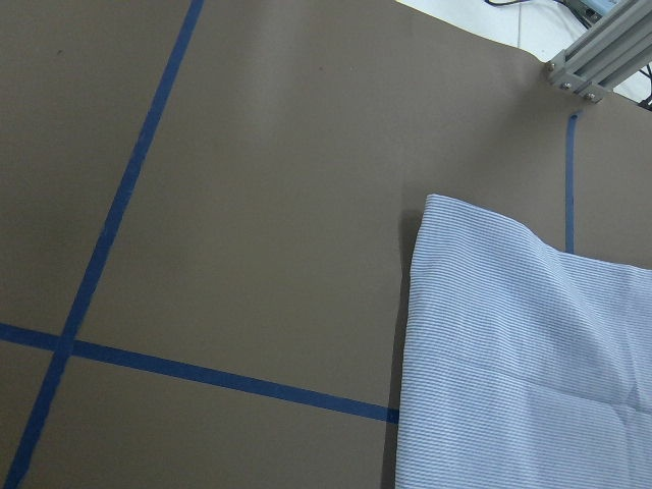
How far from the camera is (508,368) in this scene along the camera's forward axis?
39.7 centimetres

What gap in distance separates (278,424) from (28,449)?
15.4 centimetres

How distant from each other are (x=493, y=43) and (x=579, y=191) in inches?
7.21

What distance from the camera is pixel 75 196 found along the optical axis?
1.106 feet

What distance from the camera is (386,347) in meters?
0.374

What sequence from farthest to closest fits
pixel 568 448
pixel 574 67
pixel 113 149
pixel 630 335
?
pixel 574 67, pixel 630 335, pixel 568 448, pixel 113 149

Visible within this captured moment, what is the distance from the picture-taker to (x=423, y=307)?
1.273 ft

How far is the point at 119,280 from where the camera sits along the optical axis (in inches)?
12.95

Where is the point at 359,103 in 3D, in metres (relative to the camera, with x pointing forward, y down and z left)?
(0.437, -0.133, -0.030)

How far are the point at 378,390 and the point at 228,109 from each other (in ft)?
0.843

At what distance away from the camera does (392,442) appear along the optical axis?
35.4cm

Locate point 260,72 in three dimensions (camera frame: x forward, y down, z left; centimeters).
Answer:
(41.5, -15.3, 5.8)

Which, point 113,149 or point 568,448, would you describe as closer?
point 113,149

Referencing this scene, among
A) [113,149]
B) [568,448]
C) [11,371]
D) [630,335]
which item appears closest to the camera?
[11,371]

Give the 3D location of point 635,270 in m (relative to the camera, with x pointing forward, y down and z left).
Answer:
(0.463, 0.023, -0.302)

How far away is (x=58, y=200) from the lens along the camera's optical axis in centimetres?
33.3

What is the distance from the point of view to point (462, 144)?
0.460 meters

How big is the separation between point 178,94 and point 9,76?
120 mm

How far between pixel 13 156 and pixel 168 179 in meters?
0.105

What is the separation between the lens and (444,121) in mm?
462

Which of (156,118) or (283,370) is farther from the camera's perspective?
(156,118)

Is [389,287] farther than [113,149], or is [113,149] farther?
[389,287]

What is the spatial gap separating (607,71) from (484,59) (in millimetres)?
126
